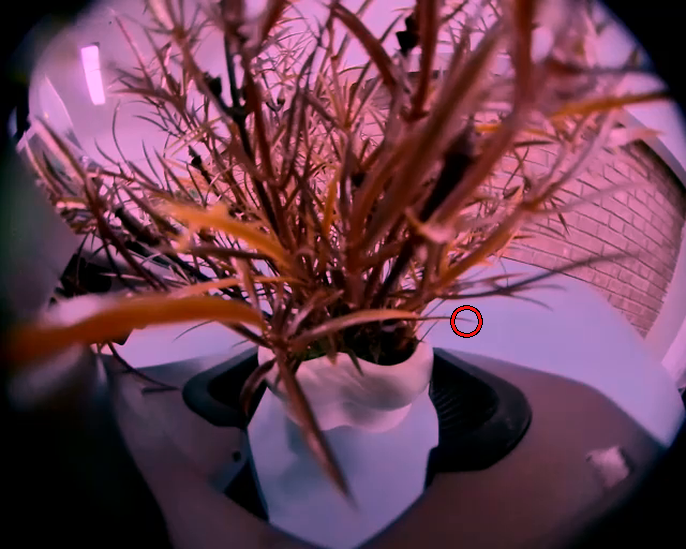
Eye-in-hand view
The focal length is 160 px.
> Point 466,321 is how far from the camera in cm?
It's 18.0 centimeters away.
